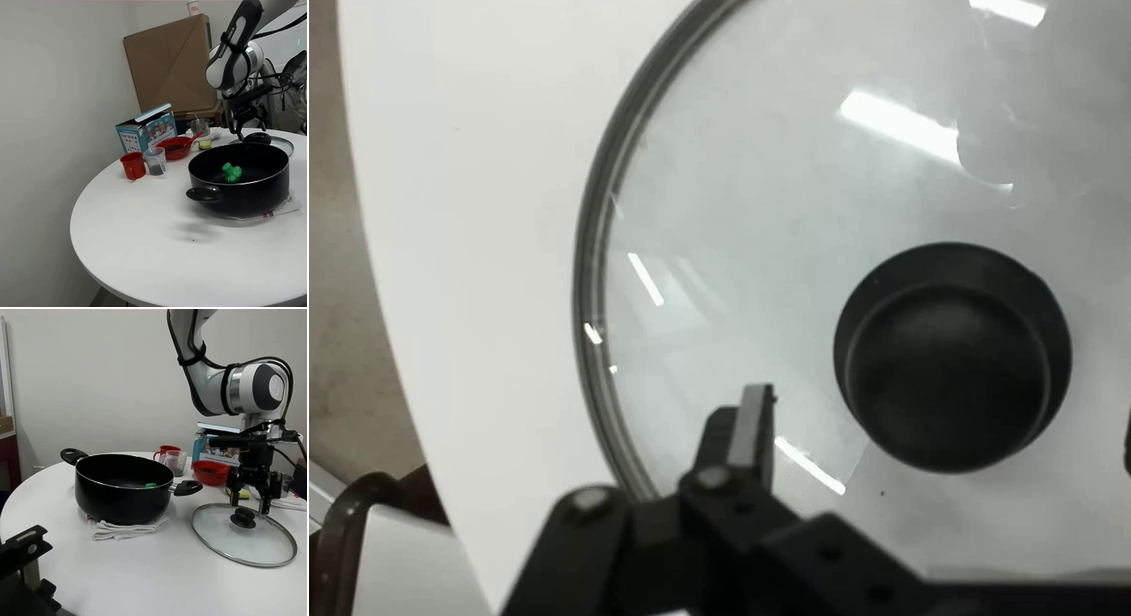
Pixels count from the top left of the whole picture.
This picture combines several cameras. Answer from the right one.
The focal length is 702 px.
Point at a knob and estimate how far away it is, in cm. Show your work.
Pixel: (945, 362)
Edges: (848, 406), (1057, 304)
Span in the image = sqrt((1057 - 848)^2 + (406 - 304)^2) = 233 px
Physical span: about 5.7 cm
Distance from the camera = focal length * physical span / span in the image = 702 * 5.7 / 233 = 17.2 cm
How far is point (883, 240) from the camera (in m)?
0.215
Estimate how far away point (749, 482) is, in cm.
11.9
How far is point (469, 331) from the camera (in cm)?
26.3
